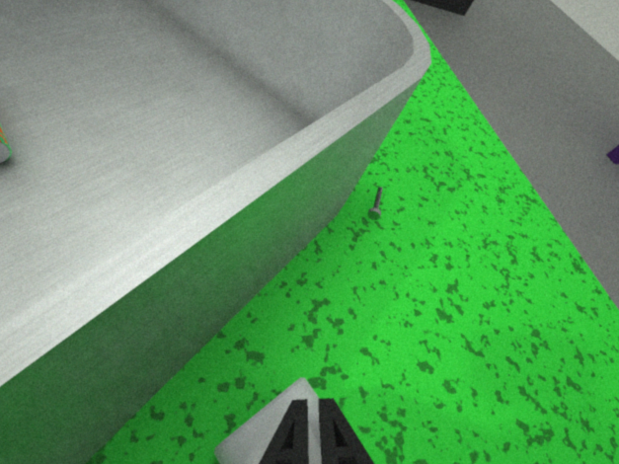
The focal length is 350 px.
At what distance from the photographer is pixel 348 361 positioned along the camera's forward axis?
0.489 ft

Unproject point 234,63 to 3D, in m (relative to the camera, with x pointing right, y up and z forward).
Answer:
(-0.050, 0.111, 0.235)

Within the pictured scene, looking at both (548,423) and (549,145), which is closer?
(548,423)

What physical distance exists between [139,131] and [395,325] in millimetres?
159

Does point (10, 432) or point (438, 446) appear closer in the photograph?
point (10, 432)

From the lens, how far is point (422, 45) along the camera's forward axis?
146mm

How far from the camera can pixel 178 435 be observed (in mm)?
117

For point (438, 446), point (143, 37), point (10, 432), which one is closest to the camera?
point (10, 432)

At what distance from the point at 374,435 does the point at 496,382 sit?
70 millimetres

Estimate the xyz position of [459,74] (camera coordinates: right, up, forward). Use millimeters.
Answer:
(943, 988, 2228)

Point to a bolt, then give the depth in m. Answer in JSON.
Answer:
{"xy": [375, 212], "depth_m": 0.196}

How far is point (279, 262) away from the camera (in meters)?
0.146

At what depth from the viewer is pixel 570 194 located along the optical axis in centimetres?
180.2

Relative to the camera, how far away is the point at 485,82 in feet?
7.495

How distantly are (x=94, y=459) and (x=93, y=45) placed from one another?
0.211m

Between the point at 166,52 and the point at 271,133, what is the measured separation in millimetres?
87

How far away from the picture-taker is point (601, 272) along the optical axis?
1.508 meters

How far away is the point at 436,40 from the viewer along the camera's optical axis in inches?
95.68
